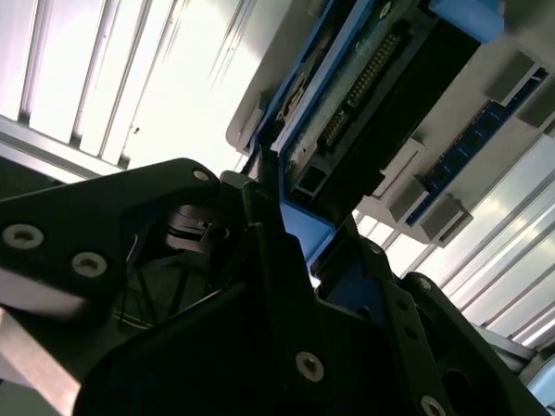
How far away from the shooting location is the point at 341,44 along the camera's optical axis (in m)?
0.13

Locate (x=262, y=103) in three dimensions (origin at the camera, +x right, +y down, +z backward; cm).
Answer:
(-1.1, -7.4, -26.1)

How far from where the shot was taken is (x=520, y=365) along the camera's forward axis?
0.42 metres

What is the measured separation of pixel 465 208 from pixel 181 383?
0.961ft

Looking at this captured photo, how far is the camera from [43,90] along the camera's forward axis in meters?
0.27

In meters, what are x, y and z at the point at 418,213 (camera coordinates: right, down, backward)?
(0.109, 0.004, -0.287)

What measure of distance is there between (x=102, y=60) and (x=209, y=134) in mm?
91

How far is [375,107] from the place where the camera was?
0.337 feet

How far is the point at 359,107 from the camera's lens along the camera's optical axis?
106 mm

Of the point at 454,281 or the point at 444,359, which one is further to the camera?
the point at 454,281

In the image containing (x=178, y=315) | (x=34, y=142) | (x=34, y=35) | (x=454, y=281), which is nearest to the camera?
(x=178, y=315)

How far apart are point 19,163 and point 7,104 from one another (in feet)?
0.16

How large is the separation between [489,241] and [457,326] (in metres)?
0.28

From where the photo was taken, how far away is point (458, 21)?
86 mm

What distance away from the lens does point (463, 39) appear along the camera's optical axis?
90 millimetres

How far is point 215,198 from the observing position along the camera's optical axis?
107 millimetres

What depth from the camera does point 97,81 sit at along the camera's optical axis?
0.27 metres

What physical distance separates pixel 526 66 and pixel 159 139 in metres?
0.26

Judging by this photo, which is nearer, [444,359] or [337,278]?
[444,359]

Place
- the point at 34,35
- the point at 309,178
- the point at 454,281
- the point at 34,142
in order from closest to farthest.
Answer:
the point at 309,178 < the point at 34,35 < the point at 34,142 < the point at 454,281

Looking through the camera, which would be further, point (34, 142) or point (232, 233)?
point (34, 142)

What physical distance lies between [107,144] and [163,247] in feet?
0.74

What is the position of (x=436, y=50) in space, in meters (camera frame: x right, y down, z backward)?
(0.040, -0.039, -0.092)
